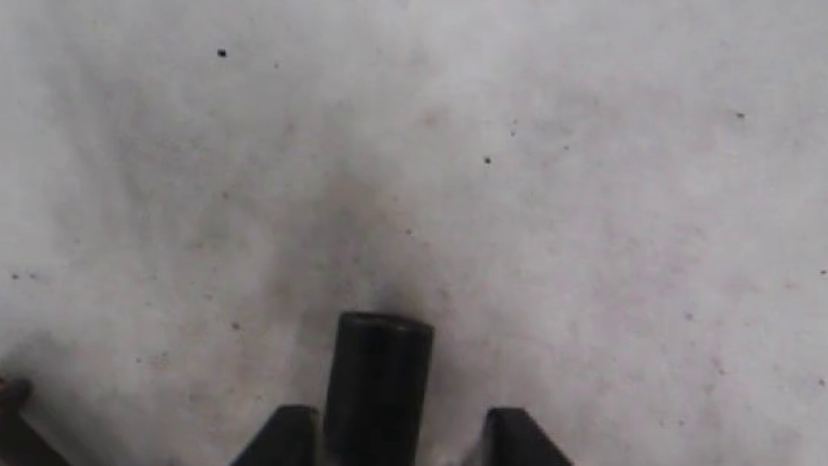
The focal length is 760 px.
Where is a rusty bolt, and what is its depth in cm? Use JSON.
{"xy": [19, 451], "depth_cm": 14.1}
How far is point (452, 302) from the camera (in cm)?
14.7
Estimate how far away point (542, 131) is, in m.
0.147
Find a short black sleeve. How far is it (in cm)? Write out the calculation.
Location: (376, 412)
Endpoints: (324, 408), (420, 424)
Size in pixels = √((420 - 324)² + (424 - 408)²) = 97 px
Real size ≈ 1.7 cm
Depth = focal length × real size / size in pixels = 760 × 1.7 / 97 = 13.3 cm
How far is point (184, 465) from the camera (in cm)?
15.0
